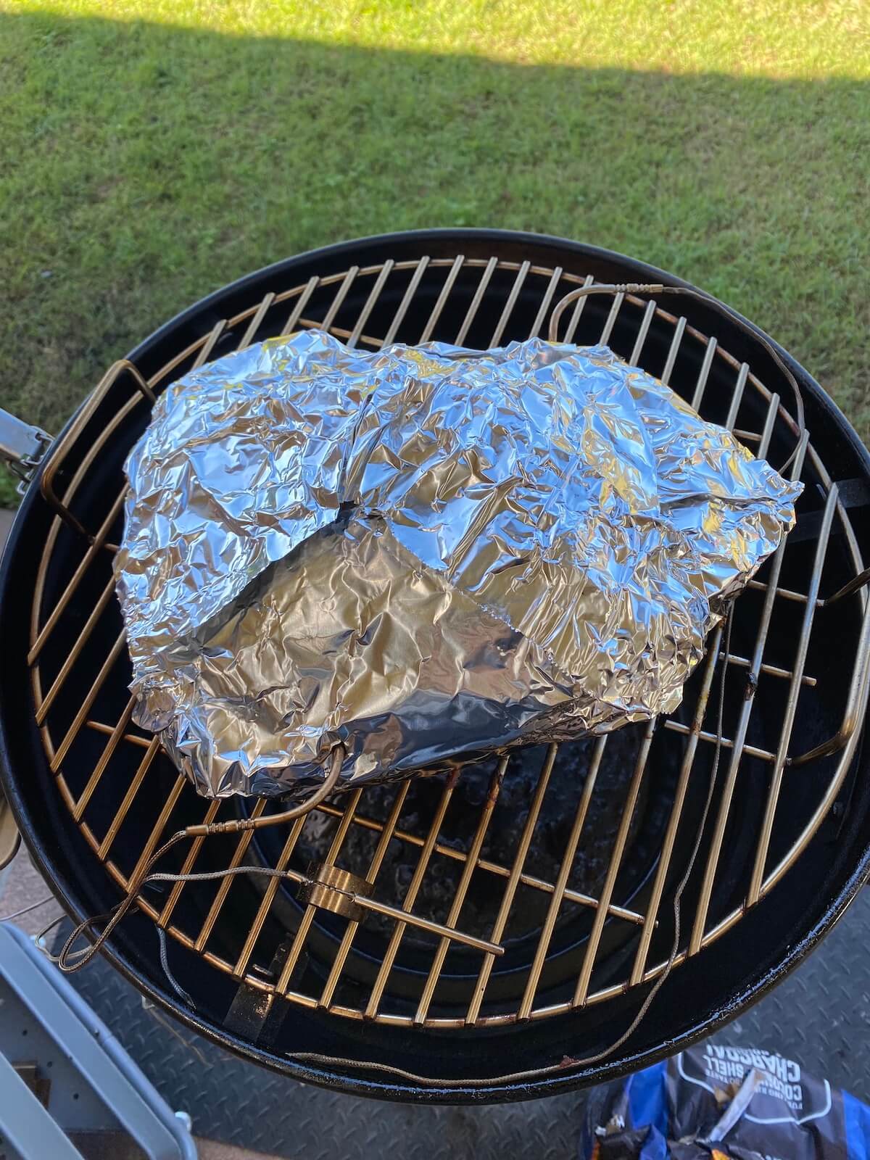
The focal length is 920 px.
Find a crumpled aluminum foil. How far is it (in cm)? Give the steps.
Position in the image: (423, 554)
Edges: (121, 600), (794, 502)
Size in pixels = sqrt((794 - 121)**2 + (600 - 502)**2) = 680 px
Actual size ~ 33.0 cm
Distance from the camera = focal length * actual size / size in pixels = 920 * 33.0 / 680 = 44.6 cm
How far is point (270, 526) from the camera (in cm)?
44.5
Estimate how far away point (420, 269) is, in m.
0.644
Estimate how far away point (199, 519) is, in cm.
46.4
